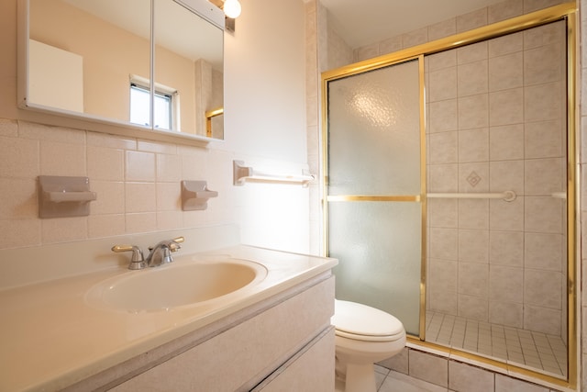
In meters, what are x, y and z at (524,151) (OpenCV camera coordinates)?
(1.57, -0.30, 1.81)

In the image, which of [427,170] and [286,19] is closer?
[286,19]

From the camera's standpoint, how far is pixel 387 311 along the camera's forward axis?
1654mm

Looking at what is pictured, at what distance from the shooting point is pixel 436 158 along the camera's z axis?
6.97 ft

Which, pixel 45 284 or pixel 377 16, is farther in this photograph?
pixel 377 16

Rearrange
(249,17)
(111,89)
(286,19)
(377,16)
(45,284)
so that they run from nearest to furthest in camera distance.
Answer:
1. (45,284)
2. (111,89)
3. (249,17)
4. (286,19)
5. (377,16)

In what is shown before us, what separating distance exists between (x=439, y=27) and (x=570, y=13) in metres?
1.01

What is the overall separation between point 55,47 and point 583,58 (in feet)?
6.25

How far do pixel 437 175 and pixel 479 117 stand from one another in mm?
500

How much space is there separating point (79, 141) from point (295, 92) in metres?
1.29

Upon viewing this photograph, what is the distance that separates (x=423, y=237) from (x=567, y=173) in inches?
26.7

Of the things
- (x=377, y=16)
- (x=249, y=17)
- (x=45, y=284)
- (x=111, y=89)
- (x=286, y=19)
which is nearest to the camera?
(x=45, y=284)

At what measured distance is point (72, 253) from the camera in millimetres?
741

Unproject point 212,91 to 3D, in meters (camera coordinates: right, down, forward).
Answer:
(-0.35, -0.45, 1.14)

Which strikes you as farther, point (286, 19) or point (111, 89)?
point (286, 19)

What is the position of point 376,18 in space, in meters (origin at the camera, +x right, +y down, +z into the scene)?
(0.62, -1.32, 1.98)

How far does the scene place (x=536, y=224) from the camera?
177 cm

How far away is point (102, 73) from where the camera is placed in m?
0.80

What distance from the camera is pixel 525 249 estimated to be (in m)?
1.82

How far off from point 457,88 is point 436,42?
731mm

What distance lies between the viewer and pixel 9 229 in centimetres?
65

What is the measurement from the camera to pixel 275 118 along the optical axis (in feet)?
5.06

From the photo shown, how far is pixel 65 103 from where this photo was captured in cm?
72
